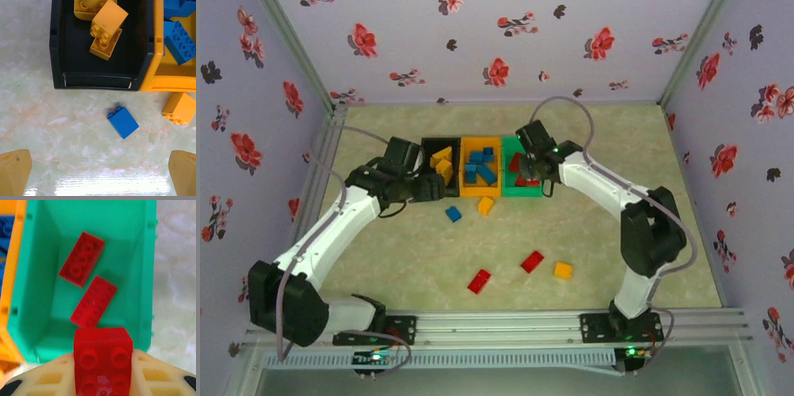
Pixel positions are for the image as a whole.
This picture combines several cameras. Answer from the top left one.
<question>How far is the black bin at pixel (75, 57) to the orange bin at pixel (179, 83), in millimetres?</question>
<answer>161</answer>
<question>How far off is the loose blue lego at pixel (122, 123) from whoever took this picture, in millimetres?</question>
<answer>243</answer>
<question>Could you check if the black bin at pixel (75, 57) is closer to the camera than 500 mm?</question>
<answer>Yes</answer>
